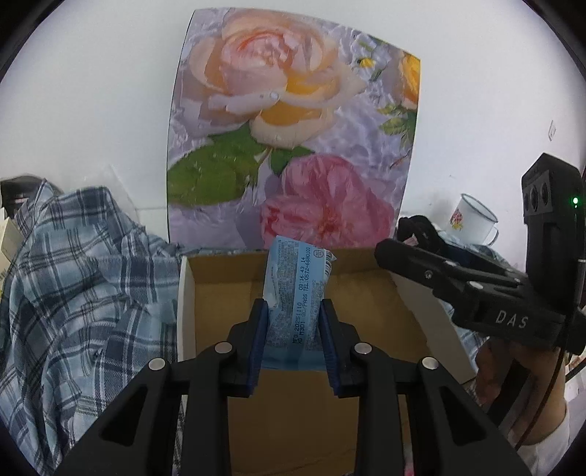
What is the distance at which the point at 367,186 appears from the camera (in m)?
0.261

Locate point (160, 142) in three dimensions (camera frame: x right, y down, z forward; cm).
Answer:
(-18.1, -14.3, 24.5)

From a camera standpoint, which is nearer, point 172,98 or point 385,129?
point 172,98

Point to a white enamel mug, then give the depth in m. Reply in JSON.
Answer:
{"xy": [472, 219], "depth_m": 0.343}

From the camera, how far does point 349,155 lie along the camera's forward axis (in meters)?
0.240

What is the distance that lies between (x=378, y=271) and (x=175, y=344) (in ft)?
0.783

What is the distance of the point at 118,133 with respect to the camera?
21.2cm

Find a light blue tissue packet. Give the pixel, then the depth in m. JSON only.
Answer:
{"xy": [296, 286], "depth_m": 0.116}

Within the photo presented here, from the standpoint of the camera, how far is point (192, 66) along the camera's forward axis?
0.528ft

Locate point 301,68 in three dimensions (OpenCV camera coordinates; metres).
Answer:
(0.009, -0.192, 0.186)

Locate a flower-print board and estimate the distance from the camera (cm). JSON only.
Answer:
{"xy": [293, 128], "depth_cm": 21.5}

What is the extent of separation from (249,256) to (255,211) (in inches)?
2.80

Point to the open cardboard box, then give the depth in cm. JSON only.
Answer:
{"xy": [219, 289], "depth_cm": 20.2}

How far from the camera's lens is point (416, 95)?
0.711 ft

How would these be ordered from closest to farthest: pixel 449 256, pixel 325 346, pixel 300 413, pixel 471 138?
pixel 325 346, pixel 300 413, pixel 449 256, pixel 471 138

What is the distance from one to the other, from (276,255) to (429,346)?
20.6cm

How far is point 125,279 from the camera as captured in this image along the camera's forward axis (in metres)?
0.150

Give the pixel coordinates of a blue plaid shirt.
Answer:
(80, 293)

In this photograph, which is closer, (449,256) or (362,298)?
(449,256)

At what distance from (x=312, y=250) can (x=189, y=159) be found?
0.563 ft

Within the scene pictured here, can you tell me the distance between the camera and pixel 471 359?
0.148m

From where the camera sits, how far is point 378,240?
0.298 metres
